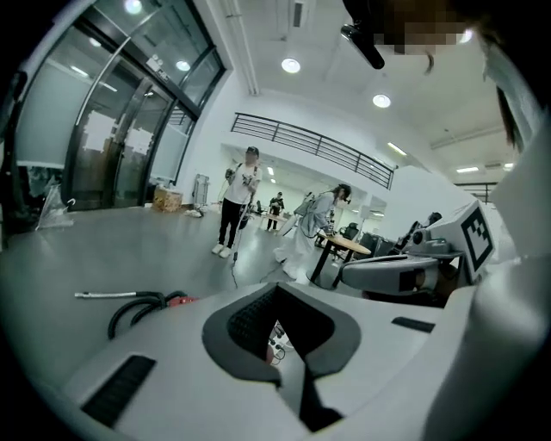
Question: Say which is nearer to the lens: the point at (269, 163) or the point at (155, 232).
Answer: the point at (155, 232)

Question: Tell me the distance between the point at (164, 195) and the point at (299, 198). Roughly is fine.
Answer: 23 feet

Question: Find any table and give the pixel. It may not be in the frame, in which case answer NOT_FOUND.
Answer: (348, 245)

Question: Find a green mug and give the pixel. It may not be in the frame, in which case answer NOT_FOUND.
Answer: NOT_FOUND

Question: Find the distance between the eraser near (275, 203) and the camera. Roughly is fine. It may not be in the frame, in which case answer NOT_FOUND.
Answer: NOT_FOUND

